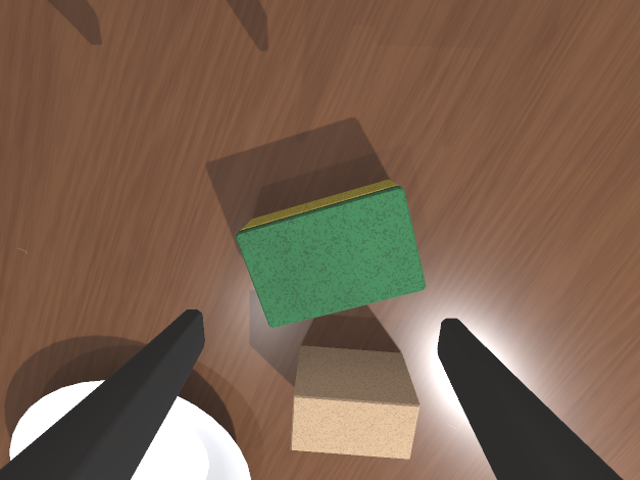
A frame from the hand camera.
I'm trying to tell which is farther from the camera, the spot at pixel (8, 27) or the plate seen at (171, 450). the plate seen at (171, 450)
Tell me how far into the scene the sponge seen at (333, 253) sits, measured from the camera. approx. 16.7 centimeters
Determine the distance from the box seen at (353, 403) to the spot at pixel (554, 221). approx. 16.0 centimeters
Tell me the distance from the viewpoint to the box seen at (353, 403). approx. 17.8 centimeters
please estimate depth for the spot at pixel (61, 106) approx. 18.3 centimeters
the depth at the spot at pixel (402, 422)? approx. 18.0 centimeters
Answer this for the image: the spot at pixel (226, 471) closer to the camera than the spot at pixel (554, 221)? no
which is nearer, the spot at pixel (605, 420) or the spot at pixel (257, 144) the spot at pixel (257, 144)
